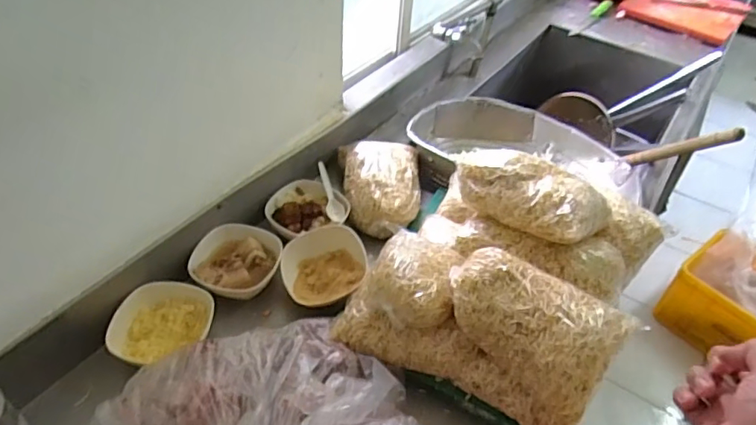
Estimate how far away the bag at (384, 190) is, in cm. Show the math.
Endpoints: (379, 141), (379, 239)
Physical size ≈ 18.7 cm
Size in pixels = 239 − 141 = 98 px
Focal length ≈ 540 px
Depth = focal length × physical size ÷ size in pixels = 540 × 18.7 ÷ 98 = 103.0 cm
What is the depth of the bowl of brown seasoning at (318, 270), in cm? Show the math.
Endpoints: (279, 265), (367, 265)
Physical size ≈ 14.5 cm
Size in pixels = 367 − 279 = 88 px
Depth = focal length × physical size ÷ size in pixels = 540 × 14.5 ÷ 88 = 89.0 cm
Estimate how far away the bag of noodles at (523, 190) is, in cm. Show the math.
Endpoints: (454, 161), (610, 217)
Physical size ≈ 24.2 cm
Size in pixels = √((610 − 454)² + (217 − 161)²) = 166 px
Depth = focal length × physical size ÷ size in pixels = 540 × 24.2 ÷ 166 = 78.7 cm
